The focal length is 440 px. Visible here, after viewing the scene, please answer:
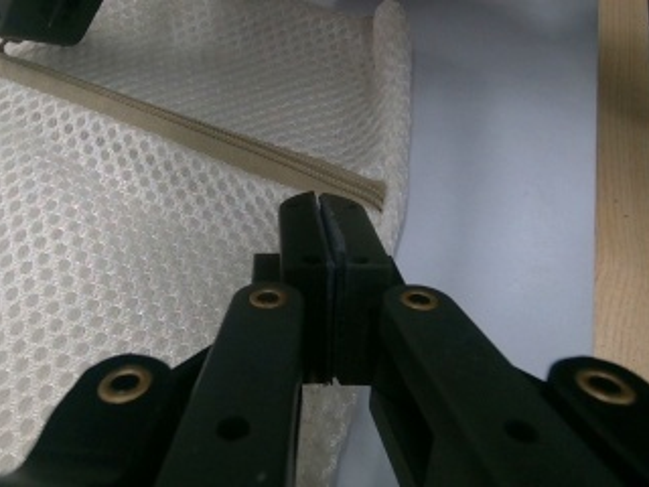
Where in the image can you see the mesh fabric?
(61,252)

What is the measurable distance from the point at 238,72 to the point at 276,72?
1.2 cm

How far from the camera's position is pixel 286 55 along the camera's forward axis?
14.2 cm

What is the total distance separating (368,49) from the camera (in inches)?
5.82

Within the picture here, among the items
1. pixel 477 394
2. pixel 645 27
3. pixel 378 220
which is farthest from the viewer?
pixel 645 27

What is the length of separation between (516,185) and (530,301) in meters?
0.04

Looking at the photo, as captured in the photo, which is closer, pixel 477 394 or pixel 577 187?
pixel 477 394

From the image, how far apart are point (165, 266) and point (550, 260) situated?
0.330 ft

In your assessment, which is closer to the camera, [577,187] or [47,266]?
[47,266]

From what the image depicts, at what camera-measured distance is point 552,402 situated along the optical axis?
60mm

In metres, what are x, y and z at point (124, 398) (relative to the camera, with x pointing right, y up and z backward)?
(-0.025, -0.019, -0.052)

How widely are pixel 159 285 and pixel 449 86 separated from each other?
11.4 centimetres

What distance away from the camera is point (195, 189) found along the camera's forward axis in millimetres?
111

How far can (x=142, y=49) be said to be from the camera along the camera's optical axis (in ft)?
0.45

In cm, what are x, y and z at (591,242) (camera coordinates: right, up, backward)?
(7.3, 0.0, -12.8)

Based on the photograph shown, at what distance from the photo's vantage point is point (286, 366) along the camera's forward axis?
2.22 inches

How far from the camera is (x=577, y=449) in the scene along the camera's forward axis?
0.05m

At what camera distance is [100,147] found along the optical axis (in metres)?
0.11
